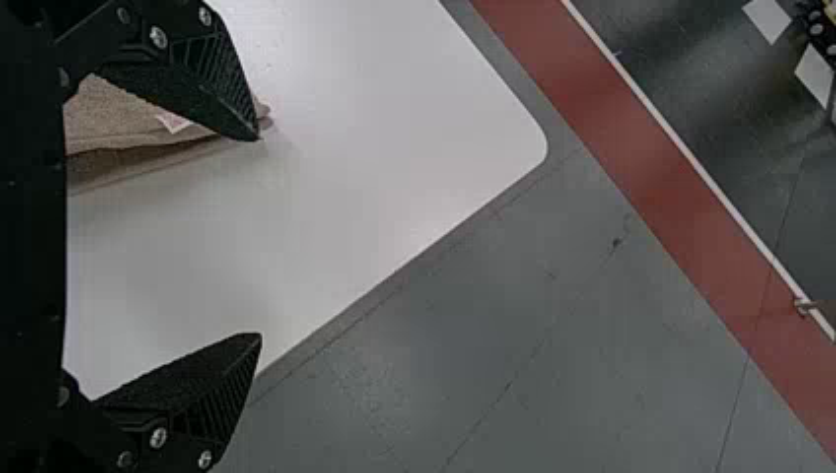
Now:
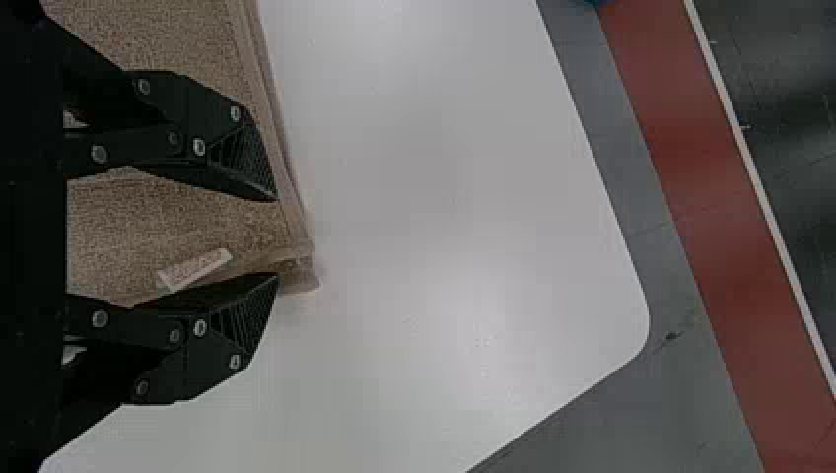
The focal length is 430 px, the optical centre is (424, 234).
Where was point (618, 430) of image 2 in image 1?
[599, 335]
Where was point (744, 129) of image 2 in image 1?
[616, 55]
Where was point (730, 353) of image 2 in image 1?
[670, 243]
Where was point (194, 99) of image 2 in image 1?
out of view
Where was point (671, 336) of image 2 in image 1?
[616, 242]
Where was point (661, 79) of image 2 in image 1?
[533, 30]
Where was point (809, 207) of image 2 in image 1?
[691, 106]
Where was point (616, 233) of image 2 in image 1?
[497, 80]
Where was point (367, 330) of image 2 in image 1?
[319, 157]
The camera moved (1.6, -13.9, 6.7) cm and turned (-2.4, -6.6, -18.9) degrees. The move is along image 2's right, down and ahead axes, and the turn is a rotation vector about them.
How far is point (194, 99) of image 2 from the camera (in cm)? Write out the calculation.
Same point in image 1: out of view, so can't triangulate
Depth ≈ 13.5 cm
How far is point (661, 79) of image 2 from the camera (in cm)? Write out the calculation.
Same point in image 1: (533, 30)
Lens distortion: small
Without the rotation = (533, 30) rotated by (2.4, 6.6, 18.9) degrees = (658, 56)
Parallax in y = 56 - 79 = -23 px
Pixels from centre = 56 - 234 = -178 px
Depth = (focal length × move down - pixels from centre × move ahead) / parallax = (430 × (-13.9) - (-178) × 6.7) / (-23) = (-5977 - (-1192.6)) / (-23) = -4784.4 / (-23) = 208.0 cm
